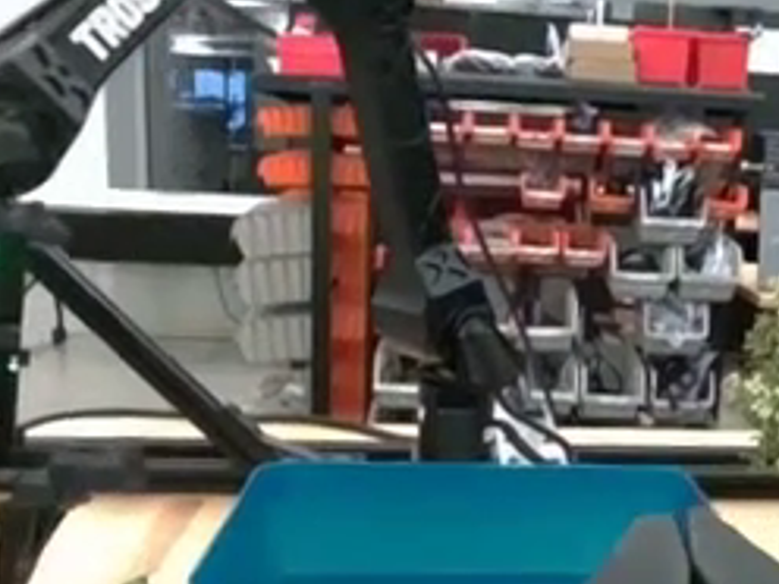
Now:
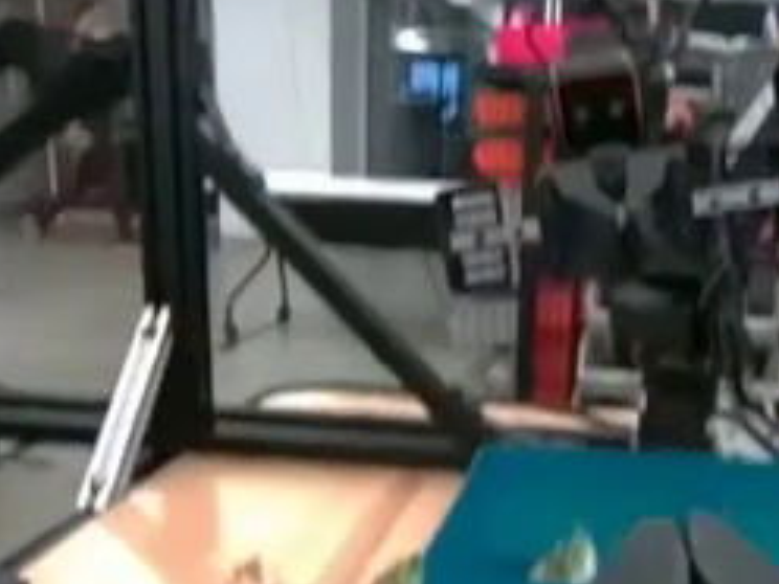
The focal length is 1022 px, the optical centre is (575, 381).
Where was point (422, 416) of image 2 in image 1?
[199, 438]
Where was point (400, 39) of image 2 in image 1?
[180, 43]
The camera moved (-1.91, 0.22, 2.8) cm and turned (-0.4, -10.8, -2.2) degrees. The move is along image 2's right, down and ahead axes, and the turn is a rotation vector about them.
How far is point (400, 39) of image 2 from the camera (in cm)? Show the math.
Same point in image 1: (180, 43)
Lens distortion: small
Corrected for the turn = (180, 43) rotated by (0.4, 10.8, 2.2) degrees = (400, 42)
Disparity in y = 42 − 39 = 3 px, too small to triangulate
Depth by eye ≈ 421.7 cm
